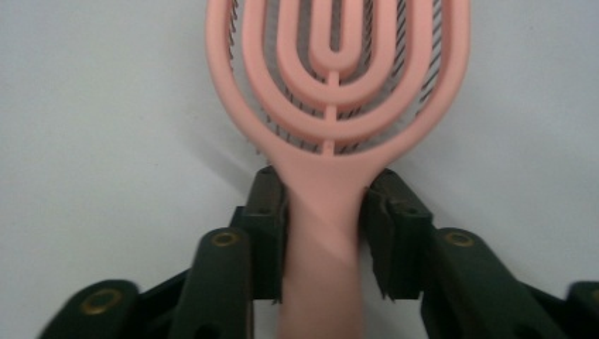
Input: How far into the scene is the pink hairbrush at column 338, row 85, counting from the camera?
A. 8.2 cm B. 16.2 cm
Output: A
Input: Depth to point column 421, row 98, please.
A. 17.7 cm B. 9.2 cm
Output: B
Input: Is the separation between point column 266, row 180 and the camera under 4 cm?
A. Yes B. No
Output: B
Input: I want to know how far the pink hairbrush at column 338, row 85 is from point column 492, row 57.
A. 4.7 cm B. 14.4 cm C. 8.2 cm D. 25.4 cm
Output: C
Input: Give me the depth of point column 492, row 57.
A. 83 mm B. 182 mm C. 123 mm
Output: C
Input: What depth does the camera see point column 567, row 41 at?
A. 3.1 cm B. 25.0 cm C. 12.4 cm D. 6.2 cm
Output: C
